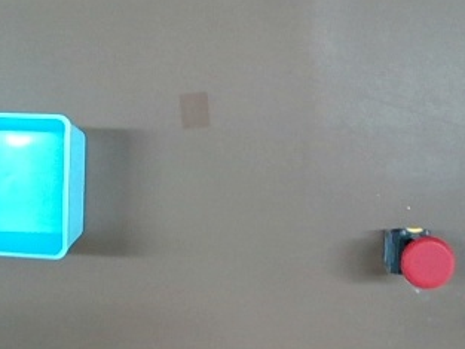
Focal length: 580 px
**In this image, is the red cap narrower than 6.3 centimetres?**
Yes.

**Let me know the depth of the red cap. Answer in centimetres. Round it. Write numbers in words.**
Forty-one centimetres.

